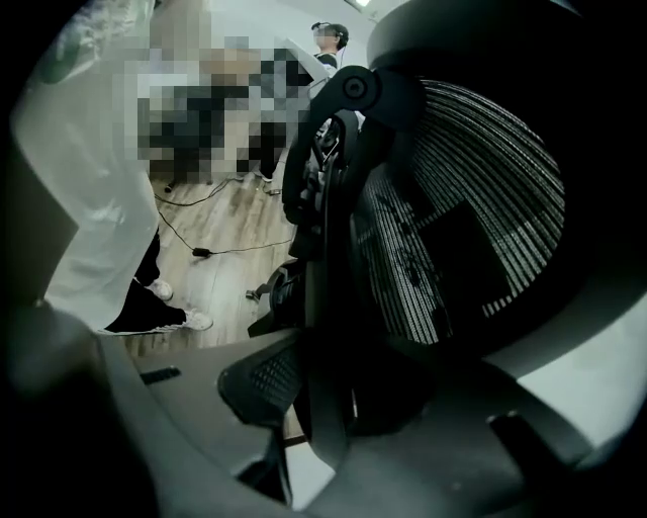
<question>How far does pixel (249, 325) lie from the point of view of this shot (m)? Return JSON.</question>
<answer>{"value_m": 0.856}</answer>
